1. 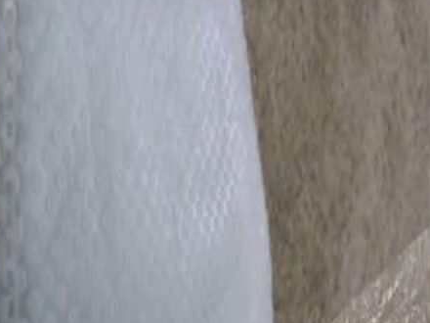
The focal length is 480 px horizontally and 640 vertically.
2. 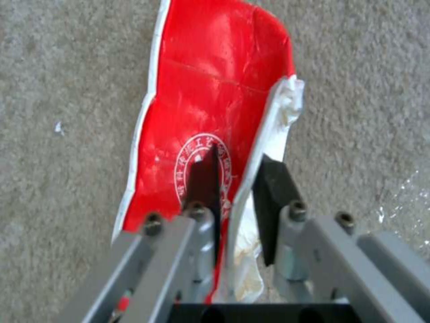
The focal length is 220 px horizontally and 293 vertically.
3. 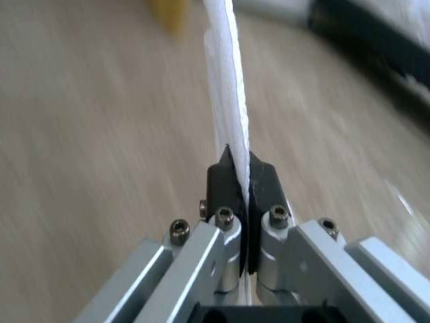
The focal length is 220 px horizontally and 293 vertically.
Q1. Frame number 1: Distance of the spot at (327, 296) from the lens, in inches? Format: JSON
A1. {"value_in": 8.8}

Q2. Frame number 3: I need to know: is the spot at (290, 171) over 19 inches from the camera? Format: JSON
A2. {"value": true}

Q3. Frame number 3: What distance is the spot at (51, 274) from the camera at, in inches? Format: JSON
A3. {"value_in": 12.1}

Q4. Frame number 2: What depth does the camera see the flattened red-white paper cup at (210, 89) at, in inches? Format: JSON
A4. {"value_in": 4.8}

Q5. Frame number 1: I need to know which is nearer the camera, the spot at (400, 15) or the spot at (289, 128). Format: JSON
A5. {"value": "spot at (289, 128)"}

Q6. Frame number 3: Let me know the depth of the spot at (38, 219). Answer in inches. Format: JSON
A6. {"value_in": 13.4}

